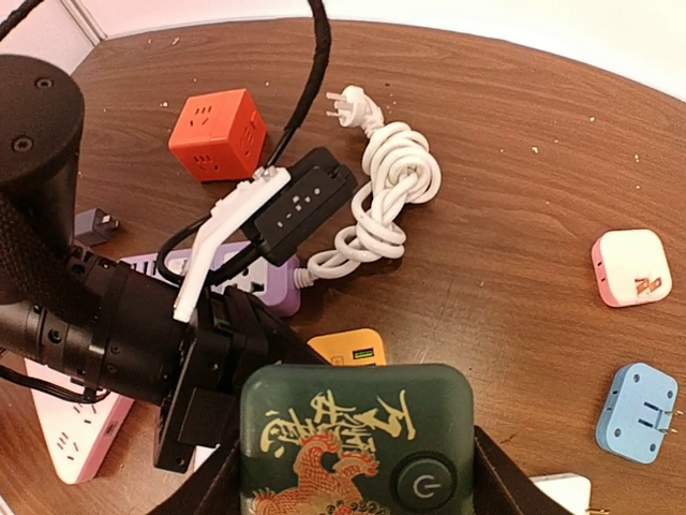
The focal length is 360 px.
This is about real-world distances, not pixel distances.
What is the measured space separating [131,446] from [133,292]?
200mm

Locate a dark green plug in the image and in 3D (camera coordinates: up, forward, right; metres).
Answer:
(355, 430), at (-0.038, 0.073, 0.002)

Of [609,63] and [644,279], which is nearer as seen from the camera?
[644,279]

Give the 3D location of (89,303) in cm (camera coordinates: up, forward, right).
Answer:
(-1.8, 11.3, -9.8)

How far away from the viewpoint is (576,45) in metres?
0.324

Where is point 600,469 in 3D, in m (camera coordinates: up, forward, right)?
(-0.149, 0.180, 0.176)

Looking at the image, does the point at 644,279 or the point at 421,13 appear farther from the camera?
the point at 421,13

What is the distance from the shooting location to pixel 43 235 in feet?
0.260

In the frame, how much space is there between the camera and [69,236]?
0.100 meters

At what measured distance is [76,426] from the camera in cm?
21.3

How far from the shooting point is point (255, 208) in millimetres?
140

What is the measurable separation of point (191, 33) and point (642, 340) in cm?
66.0

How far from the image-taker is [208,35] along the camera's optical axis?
1.428 feet

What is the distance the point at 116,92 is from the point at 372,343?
0.509 m

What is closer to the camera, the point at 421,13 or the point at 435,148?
the point at 435,148

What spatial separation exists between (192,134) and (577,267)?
0.320m

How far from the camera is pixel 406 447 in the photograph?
71 mm

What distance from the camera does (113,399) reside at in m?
0.222
